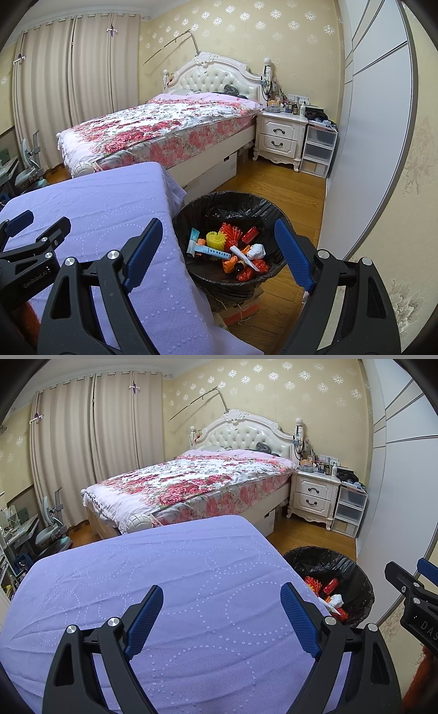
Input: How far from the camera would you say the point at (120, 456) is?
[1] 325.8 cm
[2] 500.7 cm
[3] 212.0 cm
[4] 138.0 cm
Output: 3
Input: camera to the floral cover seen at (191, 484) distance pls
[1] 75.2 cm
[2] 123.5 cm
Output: 1
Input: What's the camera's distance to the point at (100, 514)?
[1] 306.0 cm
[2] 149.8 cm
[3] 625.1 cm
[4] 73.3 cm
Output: 4
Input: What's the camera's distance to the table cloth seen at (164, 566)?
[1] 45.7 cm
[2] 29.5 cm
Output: 2
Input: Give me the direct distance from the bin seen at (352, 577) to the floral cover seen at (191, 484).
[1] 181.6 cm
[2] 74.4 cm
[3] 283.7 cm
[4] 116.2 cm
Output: 2
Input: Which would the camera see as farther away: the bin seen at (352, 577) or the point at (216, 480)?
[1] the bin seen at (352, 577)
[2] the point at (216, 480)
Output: 2
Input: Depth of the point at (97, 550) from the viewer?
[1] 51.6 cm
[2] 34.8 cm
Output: 2
